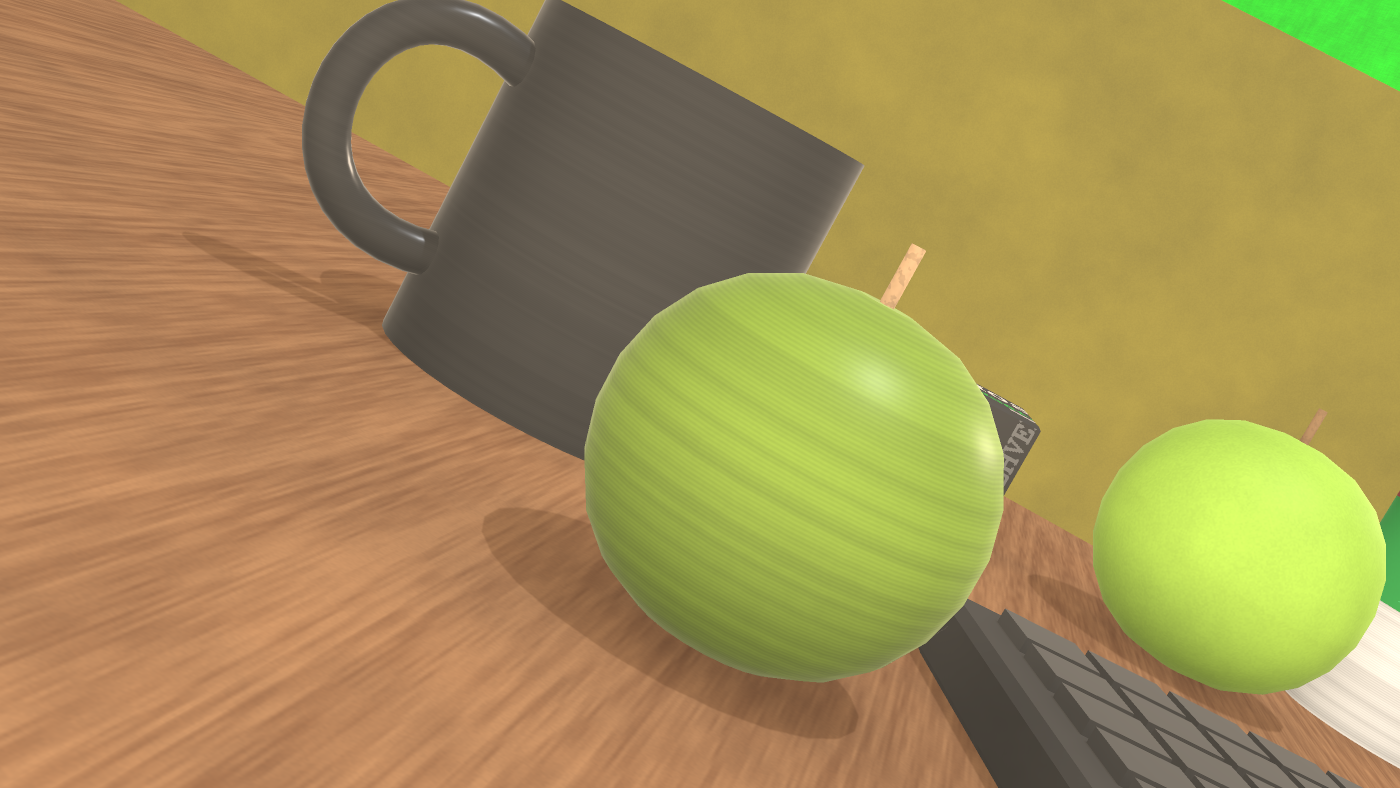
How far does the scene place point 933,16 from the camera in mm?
890

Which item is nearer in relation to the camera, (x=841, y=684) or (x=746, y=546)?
(x=746, y=546)

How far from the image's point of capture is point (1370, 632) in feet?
1.686

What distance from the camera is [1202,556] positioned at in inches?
17.09

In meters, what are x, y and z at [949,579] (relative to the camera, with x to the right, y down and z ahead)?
(0.036, 0.027, 0.248)

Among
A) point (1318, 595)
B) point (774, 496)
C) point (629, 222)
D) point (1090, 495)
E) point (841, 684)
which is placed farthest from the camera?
point (1090, 495)

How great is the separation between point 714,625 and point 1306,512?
0.788 feet

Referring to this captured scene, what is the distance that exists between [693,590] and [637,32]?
27.95 inches

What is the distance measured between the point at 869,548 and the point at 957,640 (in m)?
0.087

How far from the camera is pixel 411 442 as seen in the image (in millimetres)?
294

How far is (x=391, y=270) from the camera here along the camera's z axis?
436 millimetres

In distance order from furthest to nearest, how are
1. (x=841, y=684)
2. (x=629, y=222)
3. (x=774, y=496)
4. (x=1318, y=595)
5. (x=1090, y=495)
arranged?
1. (x=1090, y=495)
2. (x=1318, y=595)
3. (x=629, y=222)
4. (x=841, y=684)
5. (x=774, y=496)

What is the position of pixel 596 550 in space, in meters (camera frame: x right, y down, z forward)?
(-0.017, 0.026, 0.289)

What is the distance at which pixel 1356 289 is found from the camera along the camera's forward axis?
863 millimetres

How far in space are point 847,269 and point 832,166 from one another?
0.561m

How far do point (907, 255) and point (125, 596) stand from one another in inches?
5.09

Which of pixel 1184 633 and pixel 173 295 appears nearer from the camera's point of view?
pixel 173 295

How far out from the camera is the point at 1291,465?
44.1cm

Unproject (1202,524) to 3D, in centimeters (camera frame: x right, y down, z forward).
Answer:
(12.8, 3.3, 43.6)

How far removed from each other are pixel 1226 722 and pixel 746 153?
146 millimetres

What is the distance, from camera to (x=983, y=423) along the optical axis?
0.253 meters

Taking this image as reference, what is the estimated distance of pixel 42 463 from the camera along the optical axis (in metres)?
0.203

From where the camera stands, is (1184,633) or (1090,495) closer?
(1184,633)
